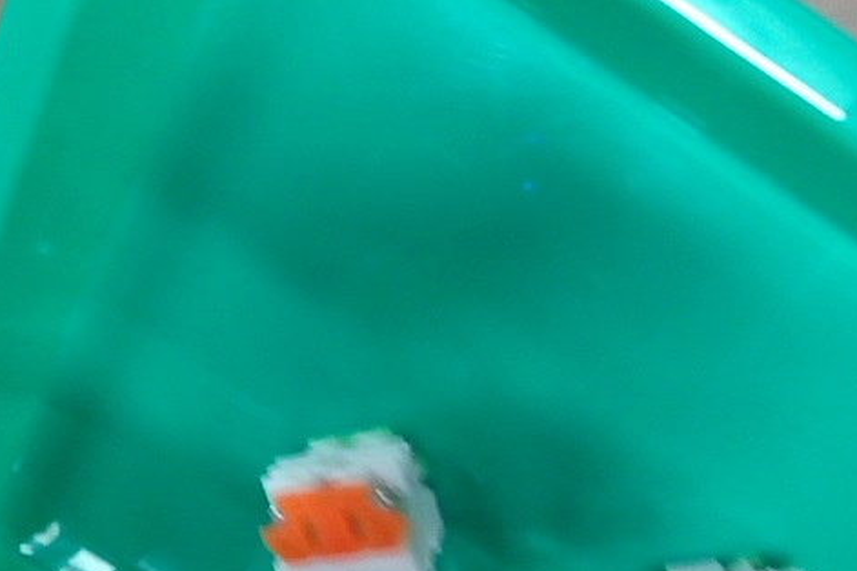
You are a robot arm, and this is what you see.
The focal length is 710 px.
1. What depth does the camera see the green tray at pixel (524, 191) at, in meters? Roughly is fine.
0.16 m
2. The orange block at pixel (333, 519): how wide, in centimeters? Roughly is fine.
2 cm
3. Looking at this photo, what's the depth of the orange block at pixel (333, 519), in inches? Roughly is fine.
7 in
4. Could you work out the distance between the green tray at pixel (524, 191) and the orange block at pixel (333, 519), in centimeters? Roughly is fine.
9 cm
